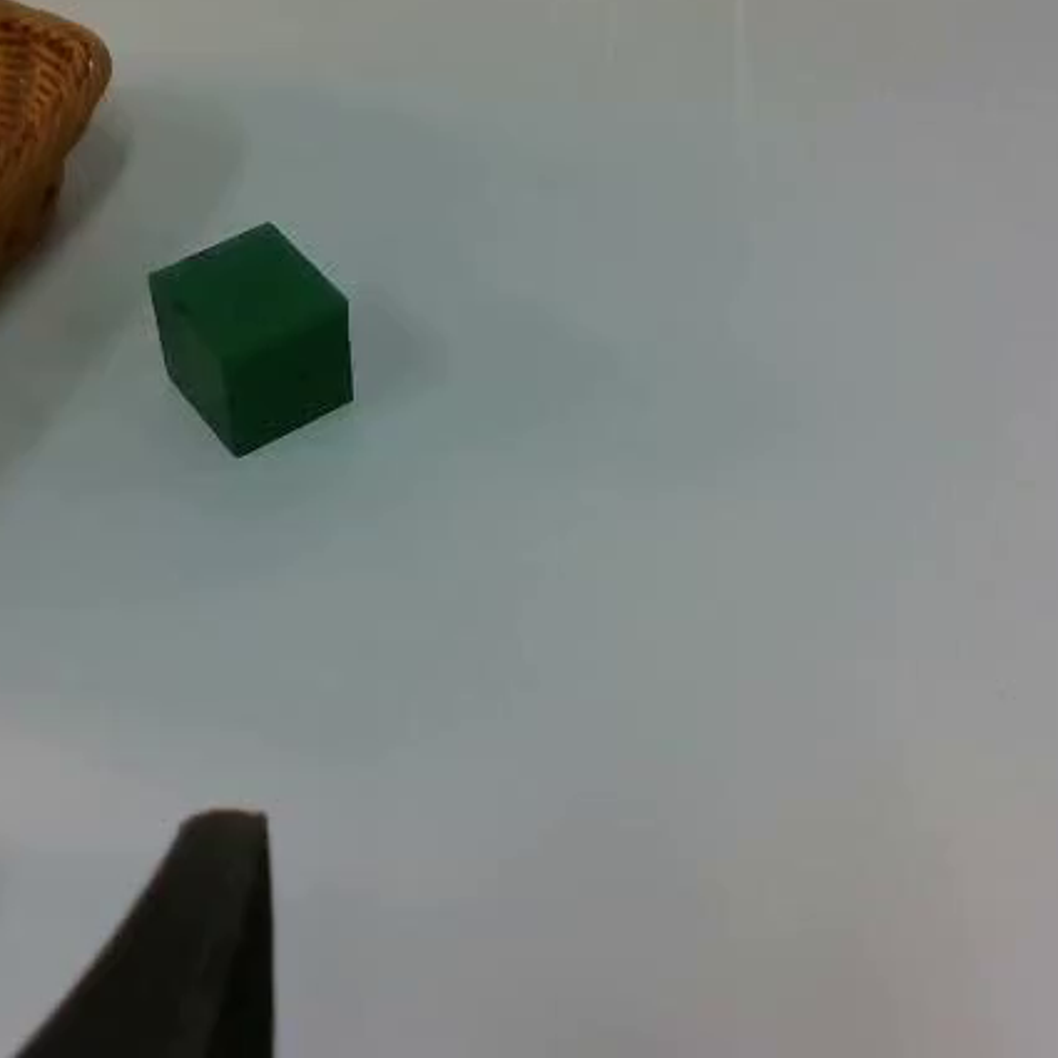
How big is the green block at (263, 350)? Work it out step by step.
Real span ≈ 6.7 cm
Endpoints: (212, 246), (301, 425)
Span in the image = √((301 - 212)² + (425 - 246)²) = 200 px
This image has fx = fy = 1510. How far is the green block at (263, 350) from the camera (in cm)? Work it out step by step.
Depth = focal length × real span / span in the image = 1510 × 6.7 / 200 = 50.6 cm
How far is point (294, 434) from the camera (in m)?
0.523
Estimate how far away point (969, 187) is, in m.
0.592
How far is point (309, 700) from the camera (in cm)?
45.4
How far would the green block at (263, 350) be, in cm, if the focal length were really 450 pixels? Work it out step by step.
Depth = focal length × real span / span in the image = 450 × 6.7 / 200 = 15.1 cm
